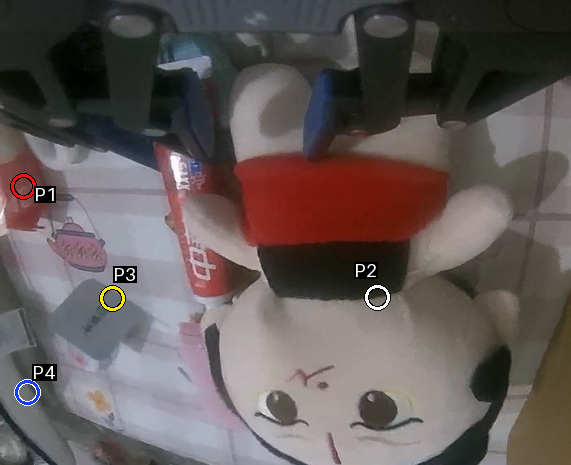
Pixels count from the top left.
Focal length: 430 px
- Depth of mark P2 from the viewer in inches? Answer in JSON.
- {"value_in": 6.8}
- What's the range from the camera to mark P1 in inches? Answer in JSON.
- {"value_in": 11.5}
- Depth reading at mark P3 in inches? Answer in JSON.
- {"value_in": 13.9}
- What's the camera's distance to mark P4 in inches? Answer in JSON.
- {"value_in": 17.6}
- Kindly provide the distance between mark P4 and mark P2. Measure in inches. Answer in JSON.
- {"value_in": 19.1}
